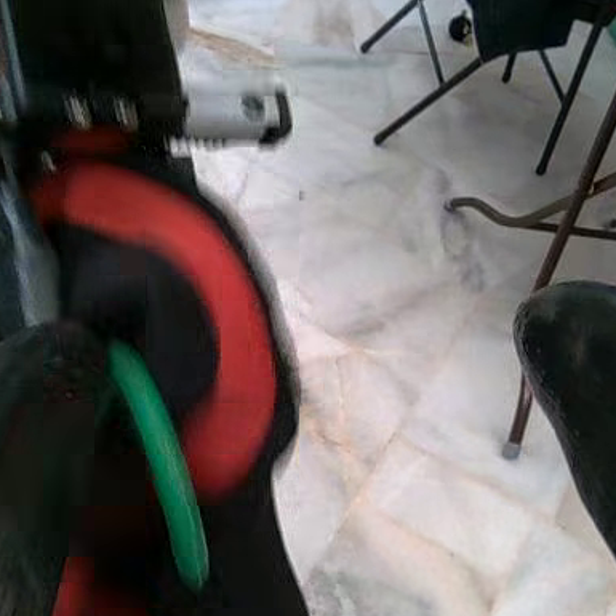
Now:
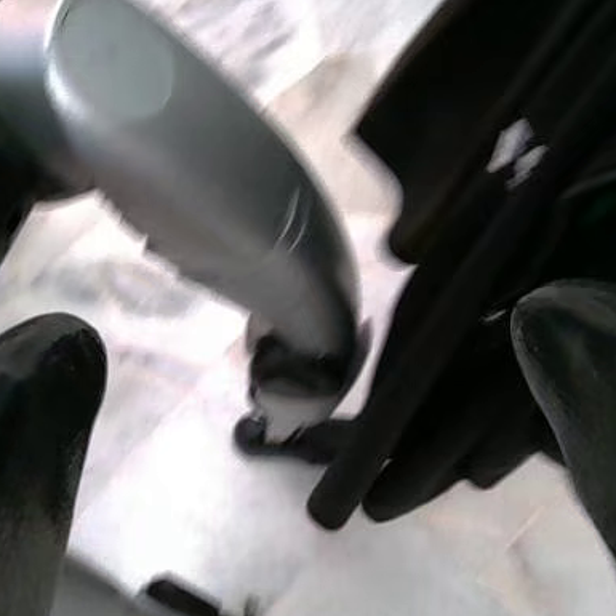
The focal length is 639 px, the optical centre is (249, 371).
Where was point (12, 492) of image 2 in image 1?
on the gripper
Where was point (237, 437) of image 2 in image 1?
out of view
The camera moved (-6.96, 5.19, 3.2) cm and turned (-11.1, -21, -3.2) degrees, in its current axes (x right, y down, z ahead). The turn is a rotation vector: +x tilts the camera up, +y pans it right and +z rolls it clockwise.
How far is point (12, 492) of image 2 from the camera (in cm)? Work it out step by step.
Match in image 1: it moves with the camera, so can't triangulate
Depth ≈ 6.7 cm
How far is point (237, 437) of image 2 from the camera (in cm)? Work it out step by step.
Match in image 1: out of view, so can't triangulate
Depth ≈ 82.1 cm
